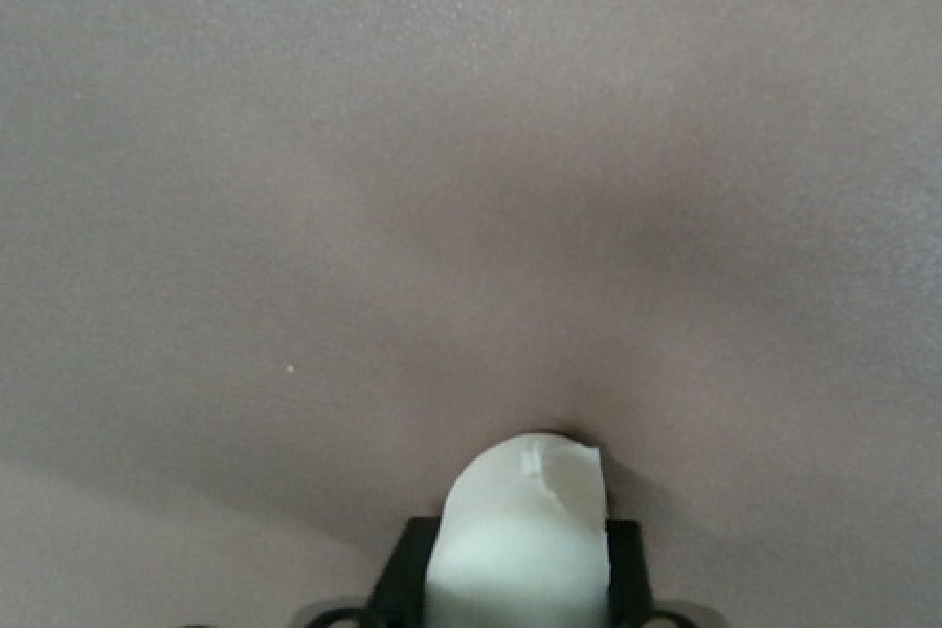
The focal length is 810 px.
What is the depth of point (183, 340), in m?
0.16
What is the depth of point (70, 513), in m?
0.17
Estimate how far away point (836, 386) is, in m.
0.15
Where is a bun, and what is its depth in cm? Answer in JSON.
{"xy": [516, 608], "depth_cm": 12.9}
